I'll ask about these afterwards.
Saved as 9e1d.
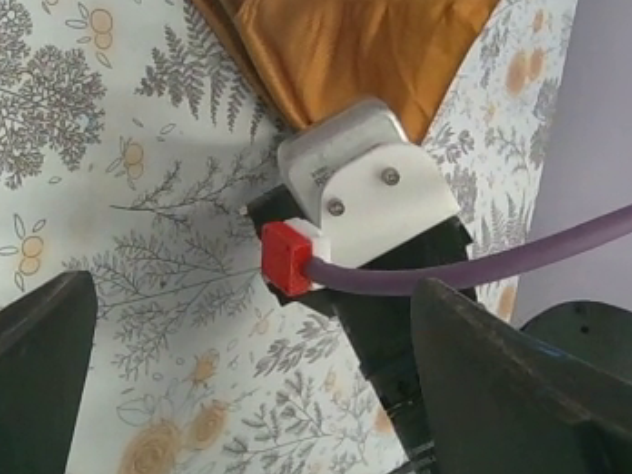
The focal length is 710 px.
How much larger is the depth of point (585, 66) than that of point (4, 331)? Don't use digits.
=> Sixty-two centimetres
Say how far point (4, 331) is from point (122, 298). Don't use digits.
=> Twenty-three centimetres
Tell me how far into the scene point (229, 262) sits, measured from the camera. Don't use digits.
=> Thirty-eight centimetres
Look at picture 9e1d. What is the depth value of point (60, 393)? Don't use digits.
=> Twelve centimetres
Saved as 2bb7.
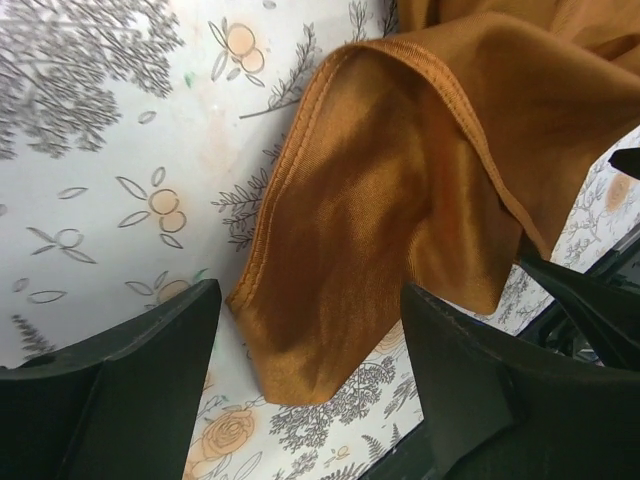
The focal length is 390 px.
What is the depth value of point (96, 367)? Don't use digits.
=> Seven centimetres
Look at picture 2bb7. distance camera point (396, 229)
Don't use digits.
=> Nineteen centimetres
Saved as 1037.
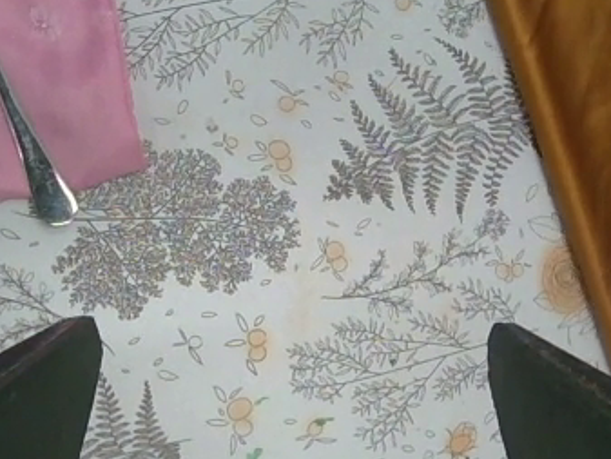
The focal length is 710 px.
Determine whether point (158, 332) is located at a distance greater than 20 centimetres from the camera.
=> Yes
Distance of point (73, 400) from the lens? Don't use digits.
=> Thirteen centimetres
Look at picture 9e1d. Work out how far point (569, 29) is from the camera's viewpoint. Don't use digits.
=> Seventy centimetres
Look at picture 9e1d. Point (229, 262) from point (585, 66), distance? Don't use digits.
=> Fifty centimetres
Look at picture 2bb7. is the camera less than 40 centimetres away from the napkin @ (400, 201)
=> Yes
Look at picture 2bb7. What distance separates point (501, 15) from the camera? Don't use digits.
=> Thirteen centimetres
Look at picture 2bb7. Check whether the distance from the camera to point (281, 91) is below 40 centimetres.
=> Yes
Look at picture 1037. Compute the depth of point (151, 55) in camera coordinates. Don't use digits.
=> Thirty-four centimetres
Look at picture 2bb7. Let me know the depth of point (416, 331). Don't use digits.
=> Thirteen centimetres
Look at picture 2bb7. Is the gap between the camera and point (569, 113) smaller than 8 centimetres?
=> No
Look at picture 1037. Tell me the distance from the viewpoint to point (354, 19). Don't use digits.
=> Thirty-eight centimetres
